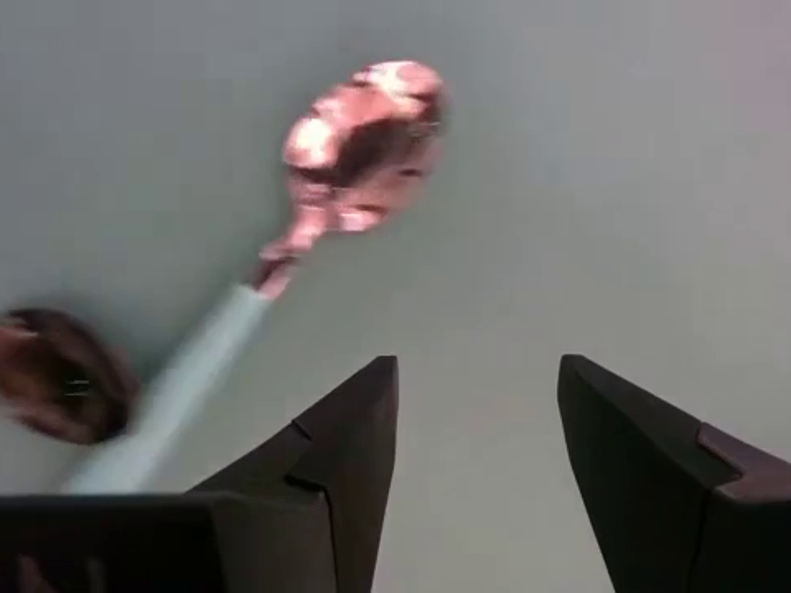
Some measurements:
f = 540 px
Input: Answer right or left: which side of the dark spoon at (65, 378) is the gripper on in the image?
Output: Right
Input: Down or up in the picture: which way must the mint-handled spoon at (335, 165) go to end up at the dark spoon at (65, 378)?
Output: Down
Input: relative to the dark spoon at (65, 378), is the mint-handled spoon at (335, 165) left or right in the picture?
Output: Right
